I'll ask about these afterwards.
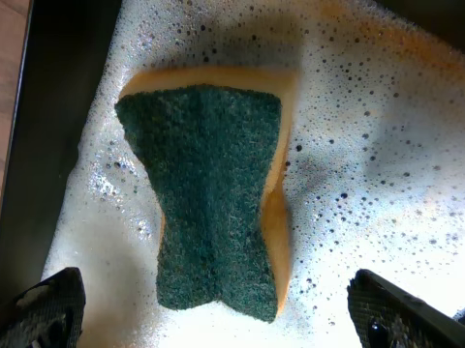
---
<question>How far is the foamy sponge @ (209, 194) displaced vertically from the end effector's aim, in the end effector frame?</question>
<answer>up: 1.9 cm</answer>
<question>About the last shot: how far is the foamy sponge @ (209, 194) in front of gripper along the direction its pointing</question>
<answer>around 2.2 cm</answer>
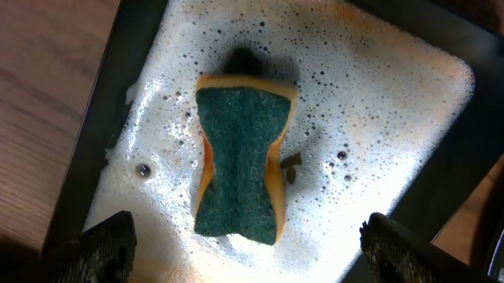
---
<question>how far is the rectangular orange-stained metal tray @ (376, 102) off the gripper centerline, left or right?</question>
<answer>right: 7.4 cm</answer>
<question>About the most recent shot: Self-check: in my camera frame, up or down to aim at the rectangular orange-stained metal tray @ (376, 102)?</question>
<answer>up</answer>
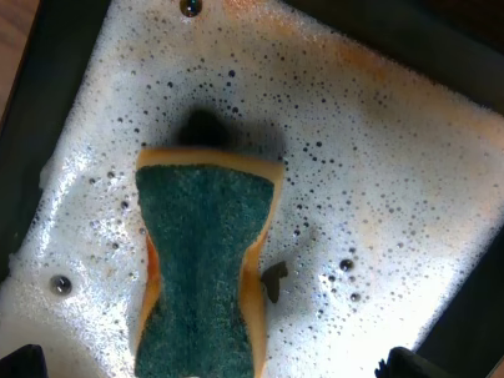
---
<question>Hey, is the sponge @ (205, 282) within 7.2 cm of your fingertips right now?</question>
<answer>yes</answer>
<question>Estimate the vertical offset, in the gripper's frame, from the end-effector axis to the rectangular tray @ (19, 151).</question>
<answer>up: 3.0 cm</answer>
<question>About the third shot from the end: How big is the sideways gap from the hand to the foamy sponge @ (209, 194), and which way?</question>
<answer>left: 0.1 cm</answer>
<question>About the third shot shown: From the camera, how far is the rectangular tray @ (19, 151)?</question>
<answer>around 15.4 cm</answer>
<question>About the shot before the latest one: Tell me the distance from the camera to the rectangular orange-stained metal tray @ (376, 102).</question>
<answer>around 16.1 cm</answer>
